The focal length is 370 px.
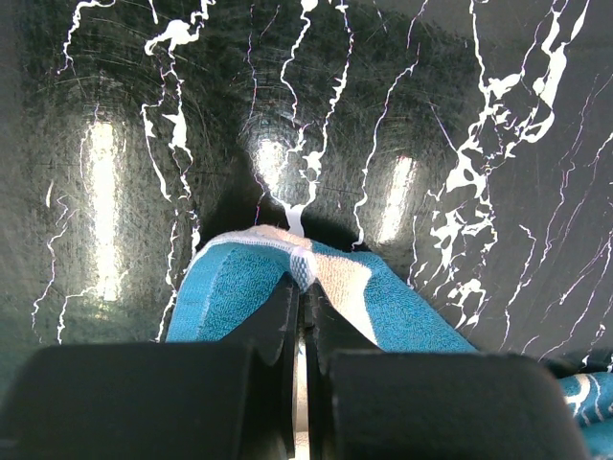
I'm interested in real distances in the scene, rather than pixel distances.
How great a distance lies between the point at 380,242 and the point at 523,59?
0.402 ft

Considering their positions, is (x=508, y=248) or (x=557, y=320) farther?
(x=557, y=320)

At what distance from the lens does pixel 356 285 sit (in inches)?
7.91

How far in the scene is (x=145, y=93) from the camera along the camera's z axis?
0.515 feet

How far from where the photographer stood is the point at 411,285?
23.8 centimetres

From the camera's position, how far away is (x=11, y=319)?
7.19 inches

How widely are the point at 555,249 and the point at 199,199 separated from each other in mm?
240

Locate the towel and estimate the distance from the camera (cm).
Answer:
(231, 288), 16.0 cm

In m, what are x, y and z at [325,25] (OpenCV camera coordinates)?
(0.008, -0.092, 0.164)

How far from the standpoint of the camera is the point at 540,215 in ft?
0.794

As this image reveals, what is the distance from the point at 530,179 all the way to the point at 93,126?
0.239 m

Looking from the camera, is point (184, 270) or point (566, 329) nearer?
point (184, 270)

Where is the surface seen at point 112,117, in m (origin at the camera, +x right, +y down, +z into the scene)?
(-0.083, -0.050, 0.158)

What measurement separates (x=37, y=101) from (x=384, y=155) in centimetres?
15.7

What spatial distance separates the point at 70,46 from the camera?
0.144m

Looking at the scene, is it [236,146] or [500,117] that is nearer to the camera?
[236,146]

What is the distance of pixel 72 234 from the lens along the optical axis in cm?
17.3

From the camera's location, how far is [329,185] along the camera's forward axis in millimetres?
196
